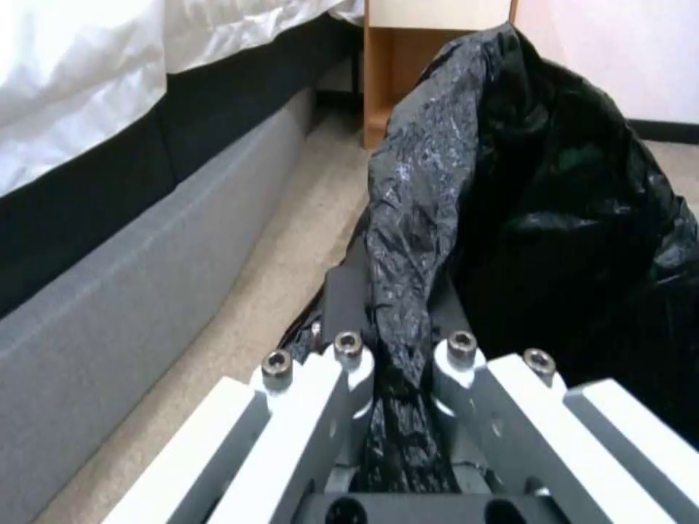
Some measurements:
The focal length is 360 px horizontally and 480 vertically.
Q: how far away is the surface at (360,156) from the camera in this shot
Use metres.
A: 1.105 m
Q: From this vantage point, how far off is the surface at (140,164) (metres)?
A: 0.473 m
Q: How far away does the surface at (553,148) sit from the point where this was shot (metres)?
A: 0.162 m
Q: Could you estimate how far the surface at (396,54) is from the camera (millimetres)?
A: 1282 mm
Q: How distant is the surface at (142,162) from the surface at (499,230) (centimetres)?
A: 46.8 cm
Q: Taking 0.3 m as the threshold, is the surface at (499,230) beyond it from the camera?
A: no
